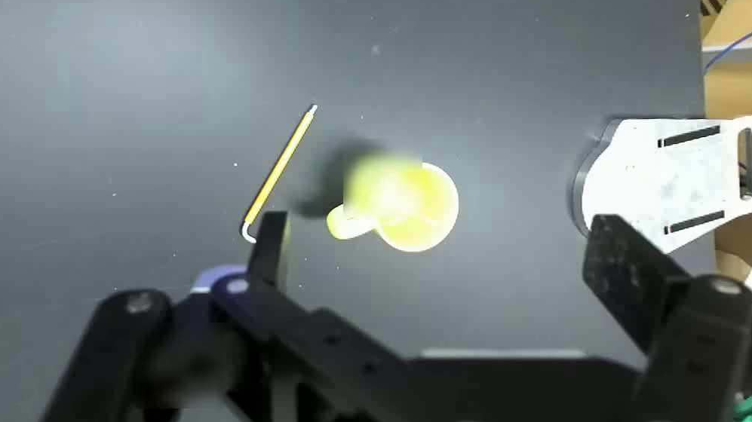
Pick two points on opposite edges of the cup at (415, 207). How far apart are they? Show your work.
True span ≈ 11.7 cm
Endpoints: (345, 194), (457, 215)
Span in pixels = √((457 - 345)² + (215 - 194)²) = 114 px
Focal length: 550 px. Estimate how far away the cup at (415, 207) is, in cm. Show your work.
Distance from the camera = focal length × true span / span in pixels = 550 × 11.7 / 114 = 56.4 cm
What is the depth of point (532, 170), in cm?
66.3
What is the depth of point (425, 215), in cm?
57.8
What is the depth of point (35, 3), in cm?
50.8
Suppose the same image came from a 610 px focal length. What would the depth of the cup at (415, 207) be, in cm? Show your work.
Distance from the camera = focal length × true span / span in pixels = 610 × 11.7 / 114 = 62.6 cm
